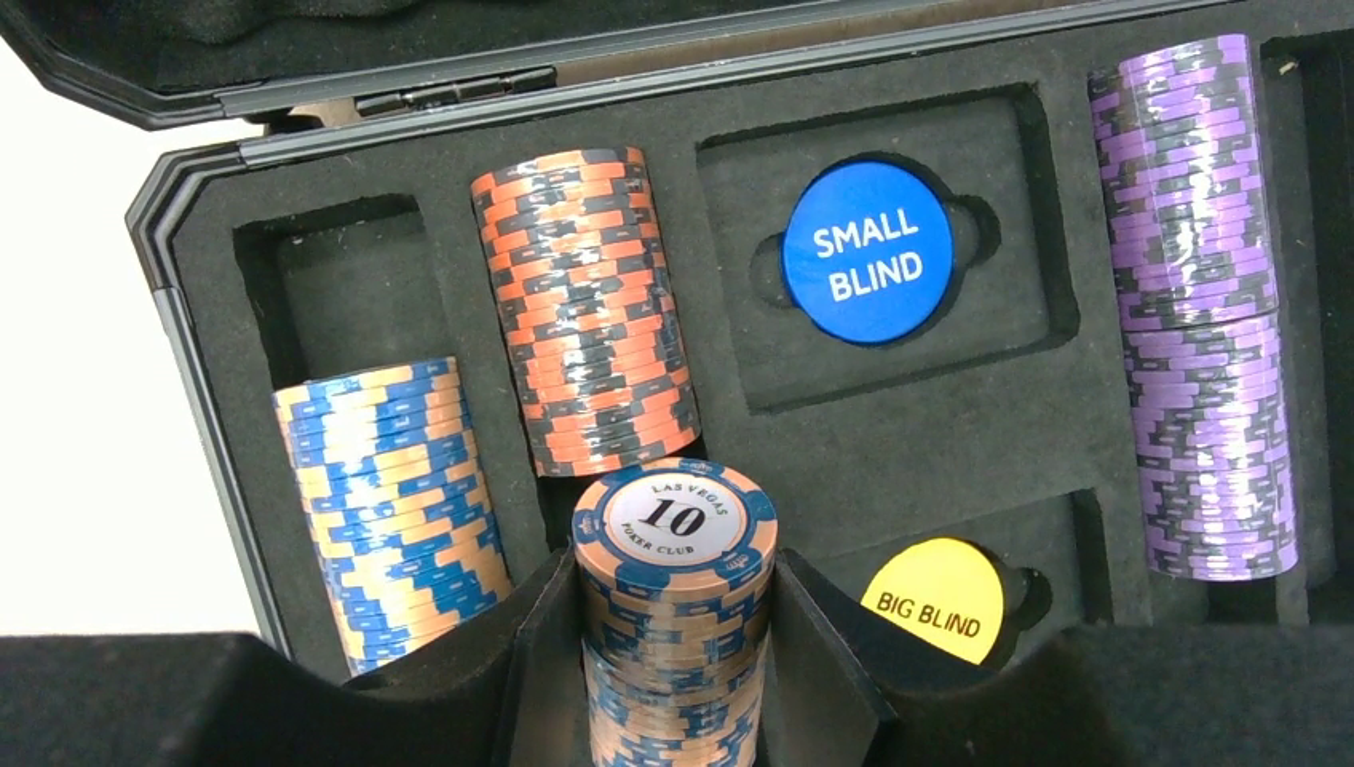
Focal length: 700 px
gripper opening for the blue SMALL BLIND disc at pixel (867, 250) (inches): 2
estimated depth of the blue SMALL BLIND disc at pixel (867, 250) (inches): 7
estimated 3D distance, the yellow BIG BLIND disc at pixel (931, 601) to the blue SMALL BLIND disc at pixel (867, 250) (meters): 0.10
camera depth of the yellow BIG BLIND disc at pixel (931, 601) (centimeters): 20
